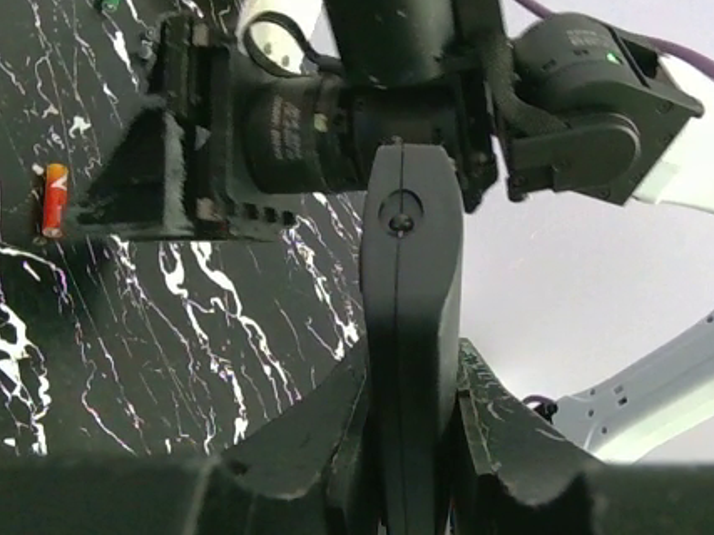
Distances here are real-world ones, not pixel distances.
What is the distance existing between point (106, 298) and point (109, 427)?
0.240 feet

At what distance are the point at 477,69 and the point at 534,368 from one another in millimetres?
666

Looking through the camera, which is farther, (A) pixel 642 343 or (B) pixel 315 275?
(A) pixel 642 343

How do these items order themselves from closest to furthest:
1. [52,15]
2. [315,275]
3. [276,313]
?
[52,15], [276,313], [315,275]

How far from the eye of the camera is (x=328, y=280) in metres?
0.608

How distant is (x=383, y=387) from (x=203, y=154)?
9.78 inches

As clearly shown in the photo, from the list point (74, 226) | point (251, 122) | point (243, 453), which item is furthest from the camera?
point (74, 226)

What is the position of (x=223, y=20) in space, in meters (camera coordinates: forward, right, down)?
(0.652, -0.130, -0.242)

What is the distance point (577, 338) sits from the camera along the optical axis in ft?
2.741

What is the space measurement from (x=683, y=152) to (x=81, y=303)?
31.0 cm

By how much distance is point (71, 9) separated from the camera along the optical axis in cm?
45.5

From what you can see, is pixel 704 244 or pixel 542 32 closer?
pixel 542 32

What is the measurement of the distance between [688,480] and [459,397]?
7.3 cm

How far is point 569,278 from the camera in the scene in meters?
0.825

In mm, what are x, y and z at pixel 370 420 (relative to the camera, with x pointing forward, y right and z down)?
(96, 2, 22)

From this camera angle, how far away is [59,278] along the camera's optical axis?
0.351m

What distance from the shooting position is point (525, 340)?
86.1cm

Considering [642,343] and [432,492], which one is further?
[642,343]

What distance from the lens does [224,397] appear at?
42.0 centimetres

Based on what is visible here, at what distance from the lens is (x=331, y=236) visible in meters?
0.650

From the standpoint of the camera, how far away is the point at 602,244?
2.632 ft

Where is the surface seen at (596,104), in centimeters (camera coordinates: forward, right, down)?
(26.2, 10.0, -6.8)

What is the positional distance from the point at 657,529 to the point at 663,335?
85.1cm
